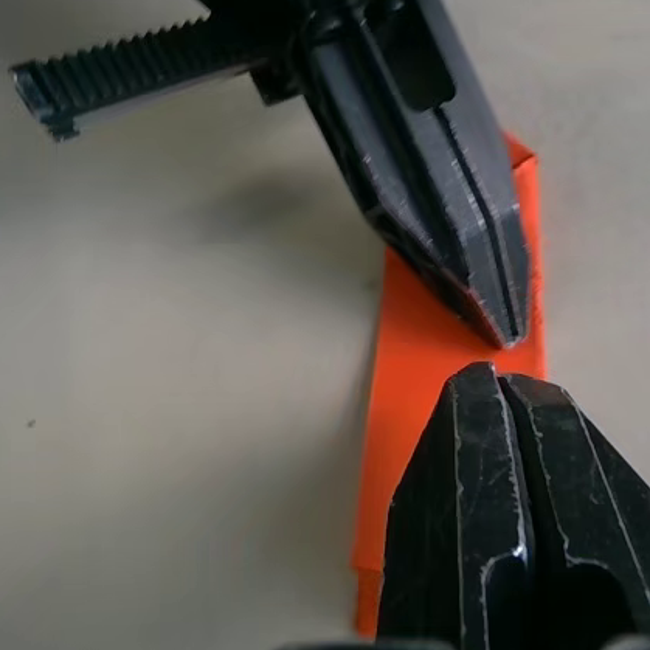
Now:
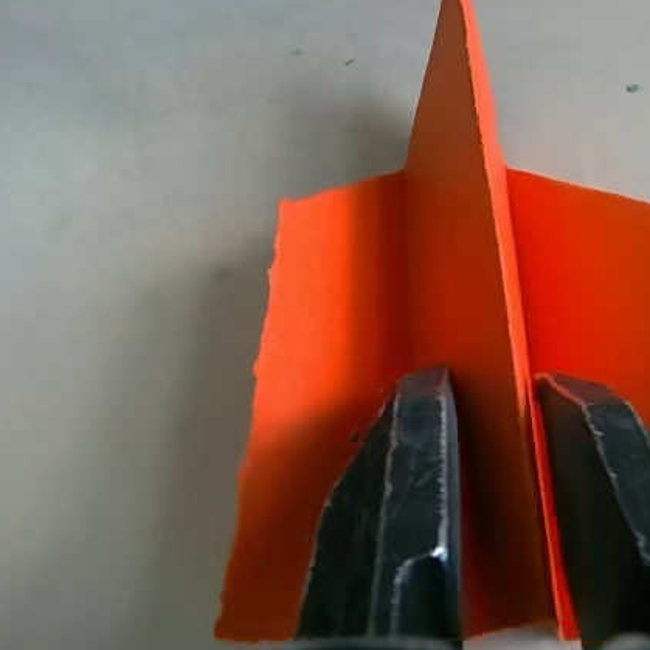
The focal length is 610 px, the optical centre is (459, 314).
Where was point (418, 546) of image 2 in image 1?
on the gripper
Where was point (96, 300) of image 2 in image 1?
[239, 322]
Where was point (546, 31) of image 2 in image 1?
[623, 33]
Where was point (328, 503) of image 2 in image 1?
on the gripper
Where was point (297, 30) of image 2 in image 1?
hidden
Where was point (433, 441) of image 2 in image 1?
on the gripper
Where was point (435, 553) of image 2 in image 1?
on the gripper
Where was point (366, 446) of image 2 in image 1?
on the gripper
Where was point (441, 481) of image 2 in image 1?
on the gripper
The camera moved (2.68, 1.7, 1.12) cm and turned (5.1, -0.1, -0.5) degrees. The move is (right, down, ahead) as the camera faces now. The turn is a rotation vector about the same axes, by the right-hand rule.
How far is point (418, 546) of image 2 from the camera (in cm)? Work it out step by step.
In image 1: it moves with the camera, so can't triangulate
Depth ≈ 5.9 cm
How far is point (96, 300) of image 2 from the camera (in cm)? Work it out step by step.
In image 1: (239, 322)
Lens distortion: small
Without the rotation = (239, 322) rotated by (-5.1, 0.1, 0.5) degrees = (239, 375)
Shift in x = 239 − 96 = 143 px
Pixels from centre = 239 − 459 = -220 px
Depth = (focal length × move right − pixels from centre × move ahead) ÷ shift = (610 × 2.68 − (-220) × 1.12) ÷ 143 = (1634.8 − (-246.4)) ÷ 143 = 1881.2 ÷ 143 = 13.2 cm
